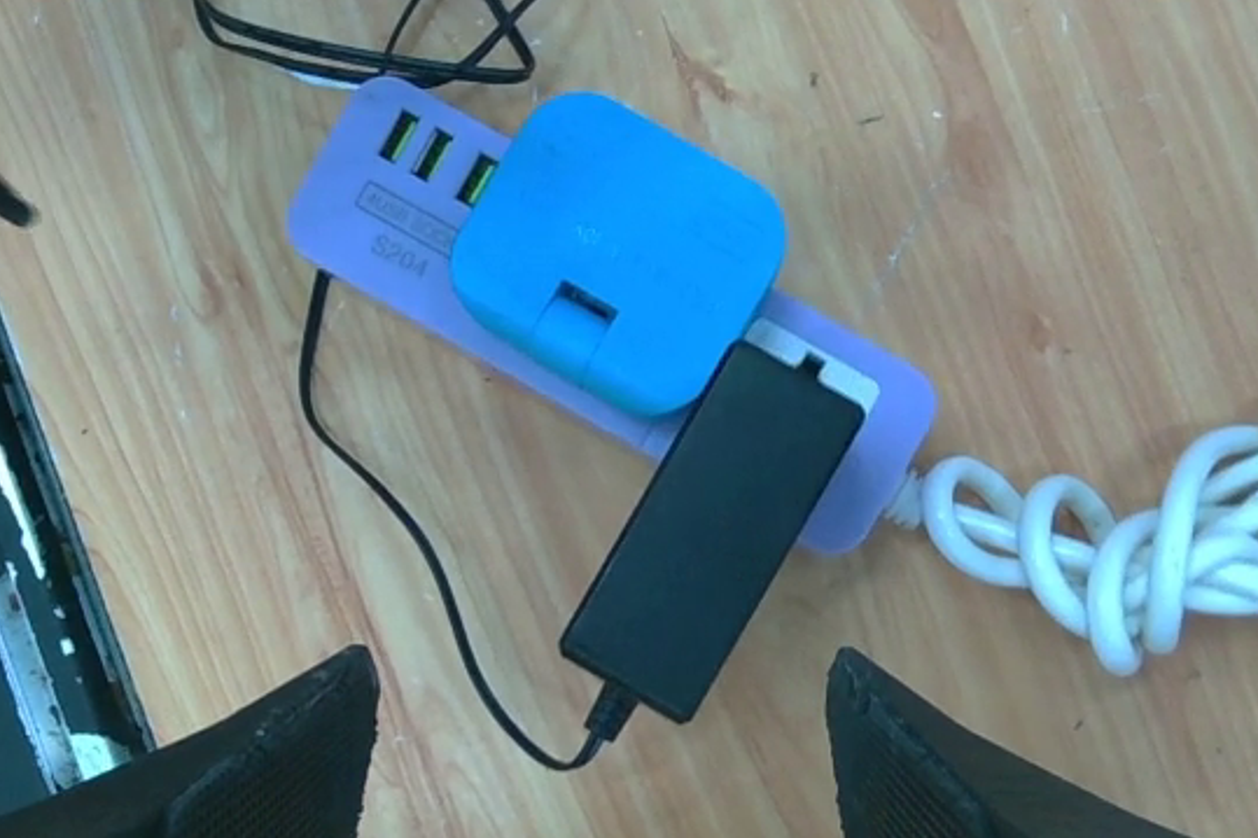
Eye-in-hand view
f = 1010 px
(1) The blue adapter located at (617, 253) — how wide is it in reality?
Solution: 6.5 centimeters.
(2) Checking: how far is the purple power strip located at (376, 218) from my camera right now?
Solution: 23.8 centimeters.
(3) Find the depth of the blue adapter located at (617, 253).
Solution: 21.9 centimeters.
